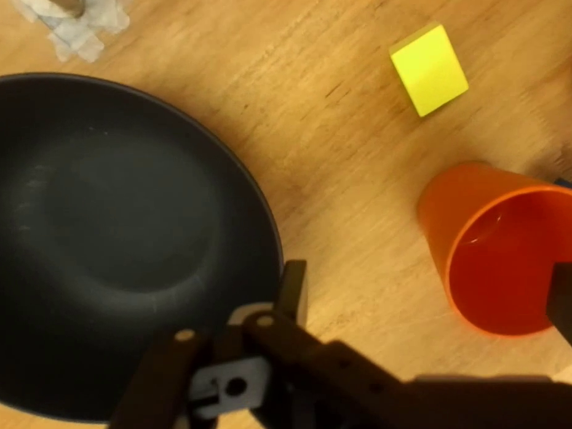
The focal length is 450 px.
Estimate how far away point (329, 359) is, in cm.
9.3
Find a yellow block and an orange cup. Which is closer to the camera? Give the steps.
Yellow block: at (423, 56), depth ≈ 21.6 cm
Orange cup: at (508, 223), depth ≈ 27.6 cm
Compare the depths: 21.6 < 27.6
Closer to the camera: yellow block
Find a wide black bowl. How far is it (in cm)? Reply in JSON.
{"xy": [114, 242], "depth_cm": 26.1}
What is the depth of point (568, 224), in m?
0.223
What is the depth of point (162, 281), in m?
0.273
